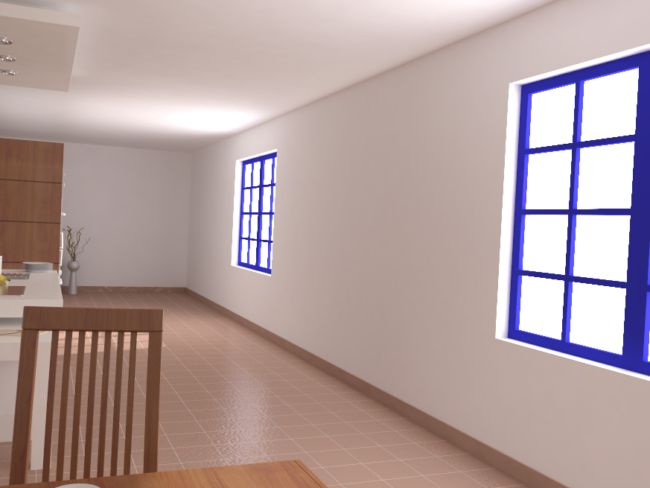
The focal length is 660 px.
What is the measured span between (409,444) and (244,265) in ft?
16.6

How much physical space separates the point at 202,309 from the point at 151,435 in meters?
8.17

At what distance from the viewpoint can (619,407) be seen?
2961 mm

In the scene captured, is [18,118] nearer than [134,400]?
No

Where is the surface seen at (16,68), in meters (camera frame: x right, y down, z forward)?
(-2.30, -1.31, 4.83)

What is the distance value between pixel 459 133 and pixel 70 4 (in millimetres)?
2438

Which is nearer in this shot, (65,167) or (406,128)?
(406,128)

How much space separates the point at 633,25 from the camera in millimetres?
2956

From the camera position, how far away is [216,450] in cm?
372

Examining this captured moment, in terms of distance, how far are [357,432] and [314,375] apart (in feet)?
5.20

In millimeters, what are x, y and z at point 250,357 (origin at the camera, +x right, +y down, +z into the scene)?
(-721, 1094, 6371)

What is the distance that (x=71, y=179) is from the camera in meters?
10.9

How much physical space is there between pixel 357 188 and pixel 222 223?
14.4ft

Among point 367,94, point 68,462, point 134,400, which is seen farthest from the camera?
point 367,94

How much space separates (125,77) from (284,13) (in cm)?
241

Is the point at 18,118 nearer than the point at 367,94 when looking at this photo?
No

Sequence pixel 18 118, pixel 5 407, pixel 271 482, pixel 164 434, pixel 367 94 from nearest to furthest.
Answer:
1. pixel 271 482
2. pixel 5 407
3. pixel 164 434
4. pixel 367 94
5. pixel 18 118

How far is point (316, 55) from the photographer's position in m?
4.66

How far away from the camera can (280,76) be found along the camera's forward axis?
5360 mm

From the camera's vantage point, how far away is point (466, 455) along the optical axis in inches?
153

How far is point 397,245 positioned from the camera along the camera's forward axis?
4820 millimetres

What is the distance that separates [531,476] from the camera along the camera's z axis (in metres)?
3.43

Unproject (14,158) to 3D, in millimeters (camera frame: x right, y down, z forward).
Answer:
(-3021, -833, 6325)
